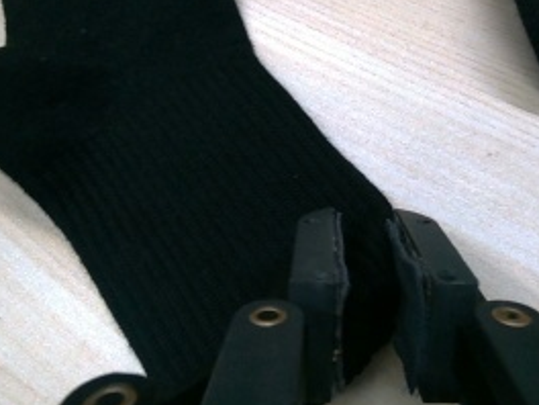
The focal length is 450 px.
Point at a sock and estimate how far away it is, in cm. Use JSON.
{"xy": [125, 109], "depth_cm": 12.5}
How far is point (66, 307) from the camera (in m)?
0.122
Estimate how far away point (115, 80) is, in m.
0.129
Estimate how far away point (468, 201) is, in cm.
11.9
